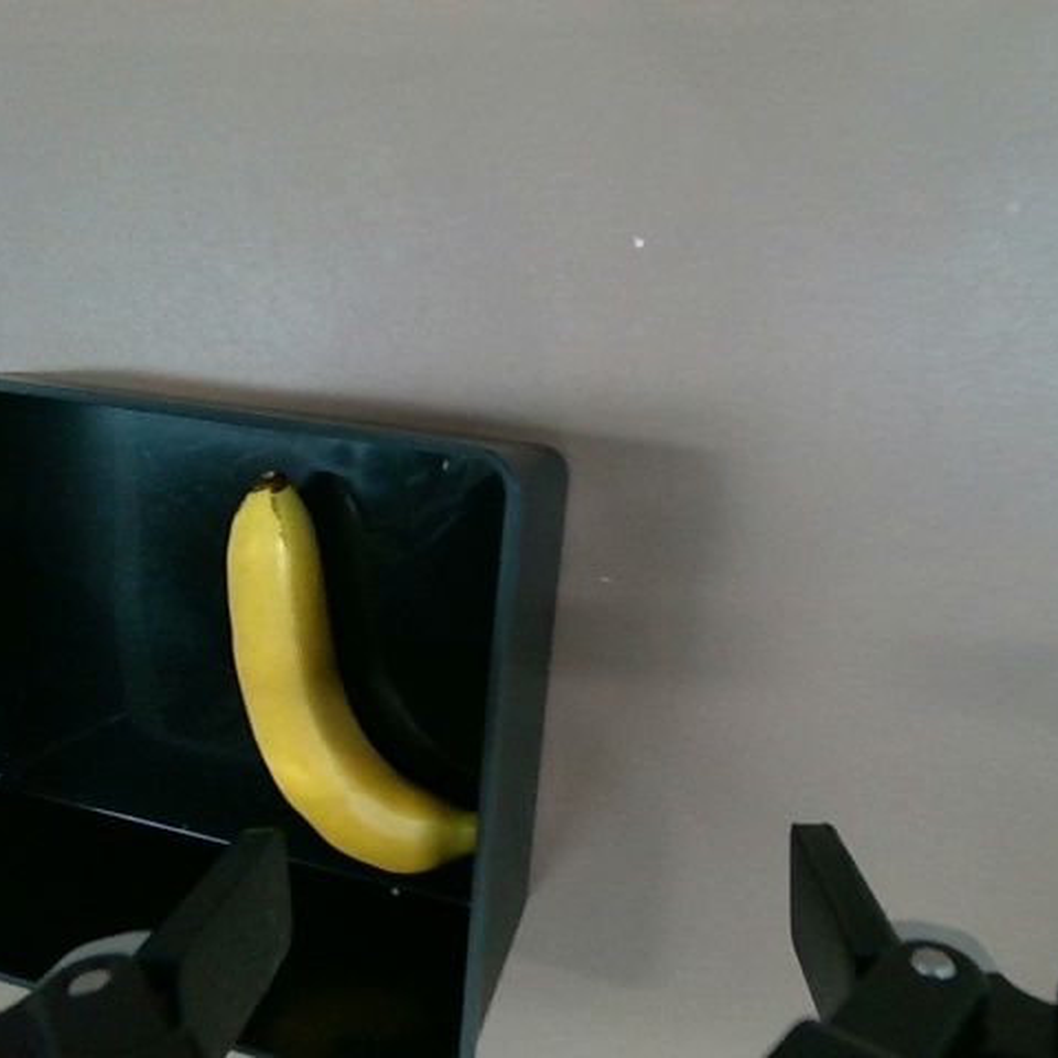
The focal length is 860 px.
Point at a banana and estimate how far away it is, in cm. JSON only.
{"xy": [333, 776], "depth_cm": 35.4}
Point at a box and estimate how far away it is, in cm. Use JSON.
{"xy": [73, 765], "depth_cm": 43.1}
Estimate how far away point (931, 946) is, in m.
0.106
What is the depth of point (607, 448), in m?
0.345
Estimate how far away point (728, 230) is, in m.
0.320
